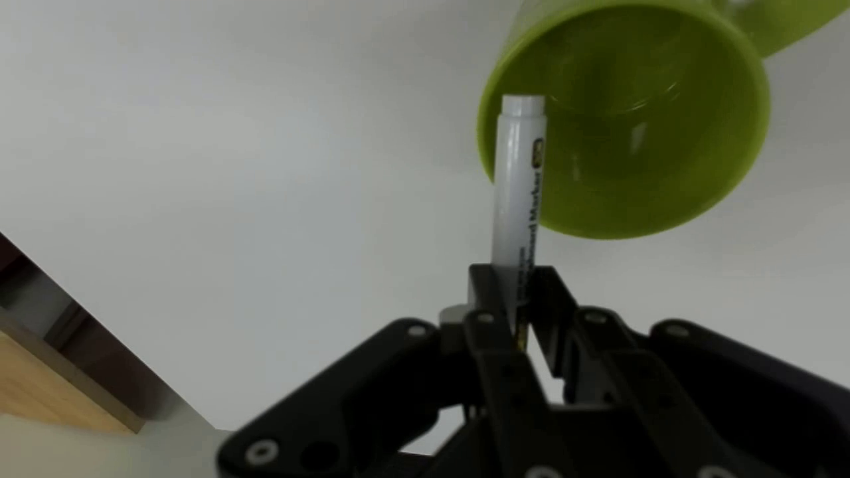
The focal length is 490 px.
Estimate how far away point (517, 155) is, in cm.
14.9
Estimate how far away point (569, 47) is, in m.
0.227
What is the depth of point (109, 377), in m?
1.292
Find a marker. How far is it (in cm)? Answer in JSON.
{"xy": [520, 133], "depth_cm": 14.7}
